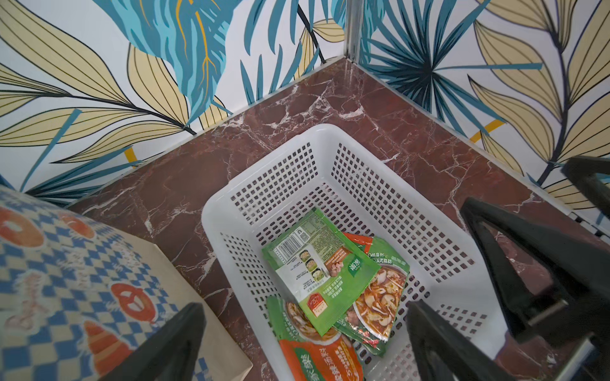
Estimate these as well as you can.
Along the viewing direction, how far away is the surface at 86,157 (centimetres)? Spell it out.
forty-seven centimetres

If you measured straight from the surface at 432,76 to the surface at 73,283 with a ruler, what would you get (centimetres)? Spell it out.
sixty-nine centimetres

For the surface at 73,283 and the surface at 209,82, whose distance to the camera is larger?
the surface at 209,82

Estimate the camera's range to the surface at 432,76. Answer in centimetres. Spell it out.
fifty-two centimetres

Where along the depth axis is the surface at 412,39, counting from the camera (centimetres)? Spell it out.
fifty-two centimetres

Find the depth of the surface at 554,36. Answer in centimetres. Spell it out.
thirty-three centimetres

